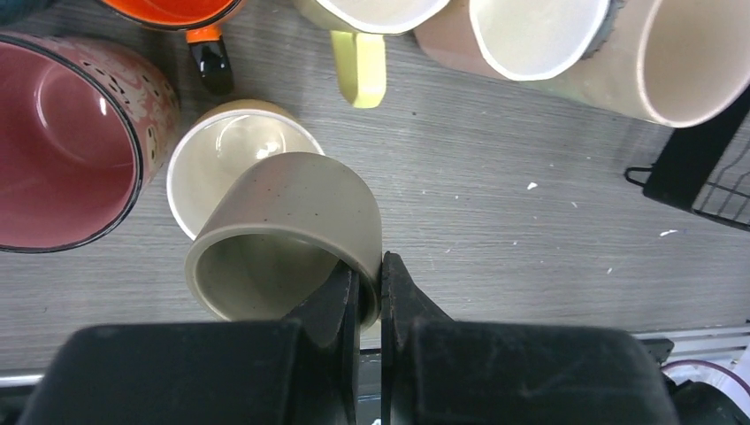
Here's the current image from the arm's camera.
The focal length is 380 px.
Find the distance between the ghost-print pink mug at (x=89, y=108) and the camera. (Unit: cm)
Answer:
24.2 centimetres
The black handle at (x=210, y=50) vs the cream mug at (x=246, y=132), which is nearer the lens?
Answer:
the black handle
Grasp planning: width of the black handle at (x=210, y=50), in cm?
Answer:
1.6 centimetres
